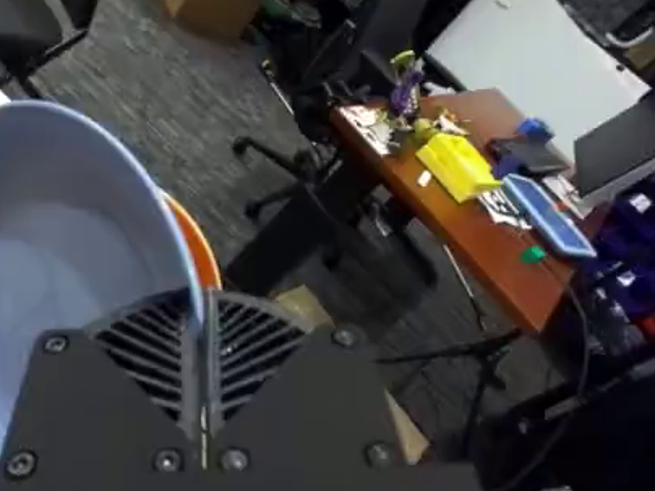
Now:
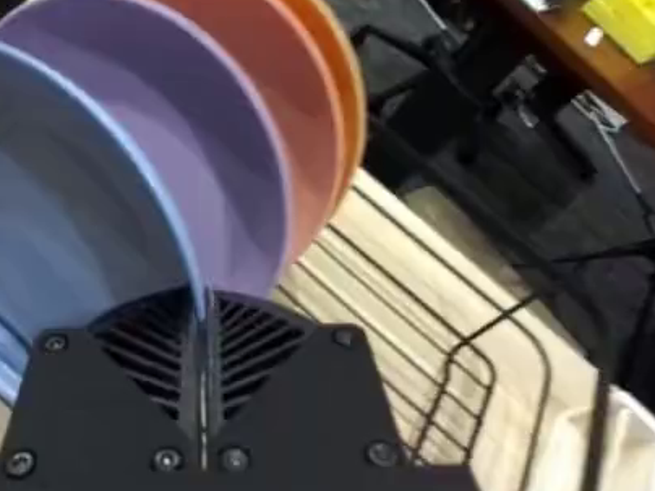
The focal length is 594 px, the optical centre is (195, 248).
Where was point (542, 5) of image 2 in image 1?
[384, 150]
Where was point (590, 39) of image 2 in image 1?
[422, 180]
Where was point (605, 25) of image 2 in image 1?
[433, 169]
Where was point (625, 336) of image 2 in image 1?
[460, 425]
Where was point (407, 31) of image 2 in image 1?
[282, 145]
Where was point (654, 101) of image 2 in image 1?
[471, 236]
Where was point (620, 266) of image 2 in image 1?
[457, 362]
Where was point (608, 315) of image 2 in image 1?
[448, 407]
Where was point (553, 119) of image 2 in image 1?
[402, 230]
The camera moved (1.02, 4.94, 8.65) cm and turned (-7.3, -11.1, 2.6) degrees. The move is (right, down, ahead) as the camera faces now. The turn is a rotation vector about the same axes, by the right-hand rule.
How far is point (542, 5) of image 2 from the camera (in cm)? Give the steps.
Match in image 1: (384, 150)
Lens distortion: small
Corrected for the turn = (384, 150) rotated by (7.3, 11.1, -2.6) degrees = (523, 45)
Shift in y = 45 - 5 = 40 px
Pixels from centre = 45 - 248 = -203 px
Depth = (focal length · move down - pixels from centre · move ahead) / shift = (594 · 4.94 - (-203) · 8.65) / 40 = (2934.36 - (-1755.95)) / 40 = 4690.31 / 40 = 117.3 cm
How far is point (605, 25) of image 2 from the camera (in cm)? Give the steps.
Match in image 1: (433, 169)
Lens distortion: small
Corrected for the turn = (433, 169) rotated by (7.3, 11.1, -2.6) degrees = (583, 62)
Shift in y = 62 - 25 = 37 px
Pixels from centre = 62 - 248 = -186 px
Depth = (focal length · move down - pixels from centre · move ahead) / shift = (594 · 4.94 - (-186) · 8.65) / 37 = (2934.36 - (-1608.9)) / 37 = 4543.26 / 37 = 122.8 cm
